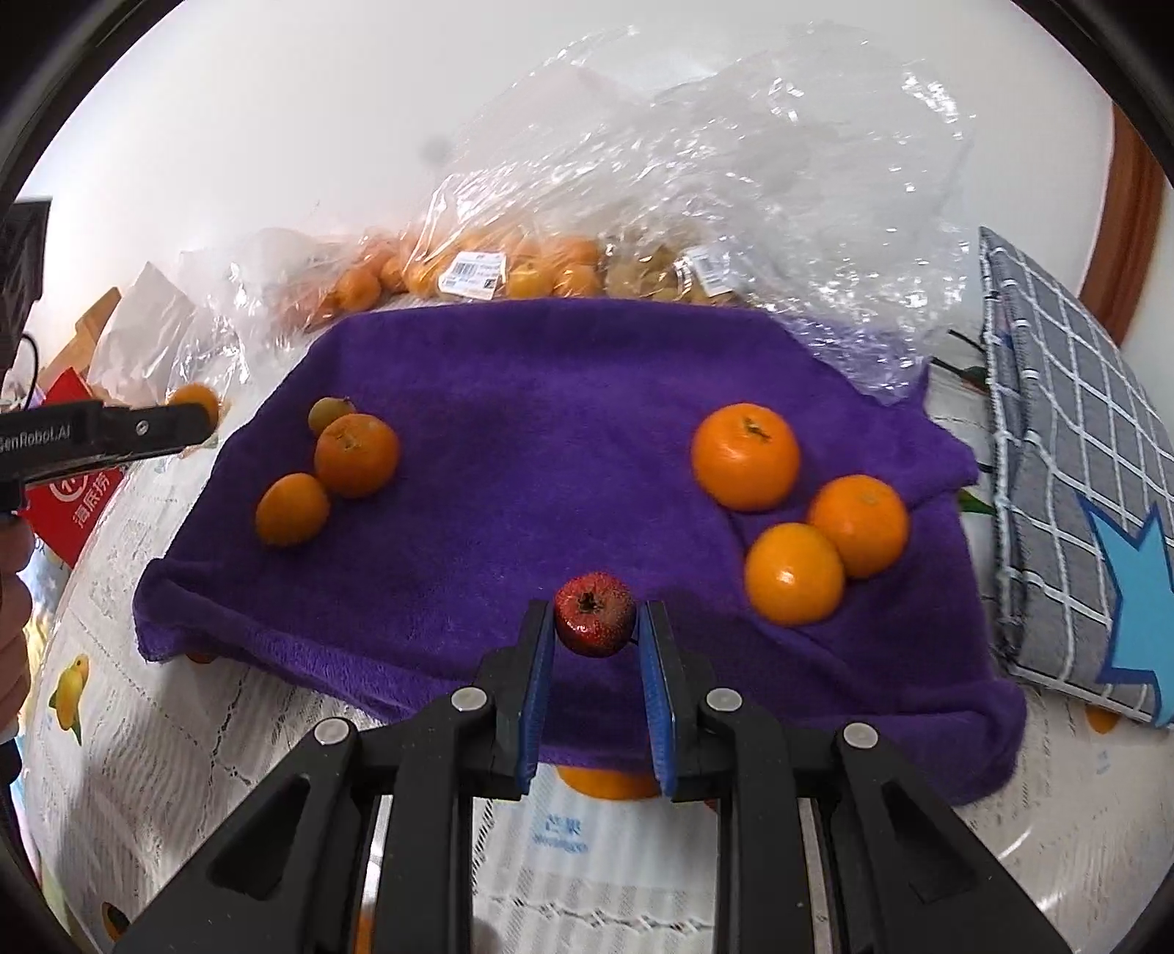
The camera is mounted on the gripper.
[request] Not the length, the width: how wide is the small red fruit @ (595, 613)? Answer in a sentence.
[reply] The breadth of the small red fruit @ (595, 613) is about 2.1 cm.
[request] Could you figure out which of the small greenish fruit @ (329, 413) and the small red fruit @ (595, 613) is farther away? Answer in a sentence.
[reply] Seen from the camera, of the small greenish fruit @ (329, 413) and the small red fruit @ (595, 613) the further one is the small greenish fruit.
[request] Please report the distance between the lens and the purple towel @ (514, 412). Answer in a sentence.
[reply] The distance from the camera to the purple towel @ (514, 412) is 22.3 cm.
